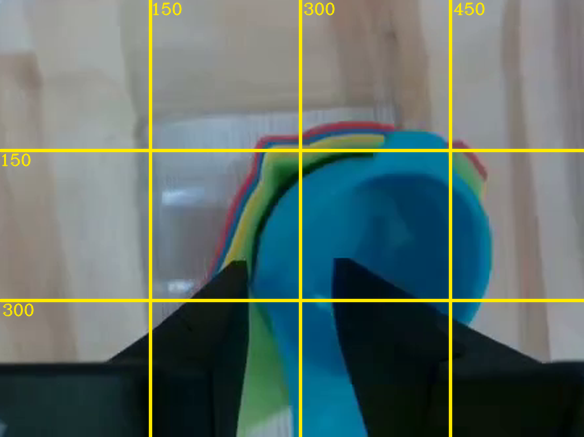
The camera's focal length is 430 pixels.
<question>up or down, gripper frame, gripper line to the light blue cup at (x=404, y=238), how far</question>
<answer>up: 0.7 cm</answer>
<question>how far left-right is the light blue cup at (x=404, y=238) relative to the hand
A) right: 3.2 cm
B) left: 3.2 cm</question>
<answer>A</answer>
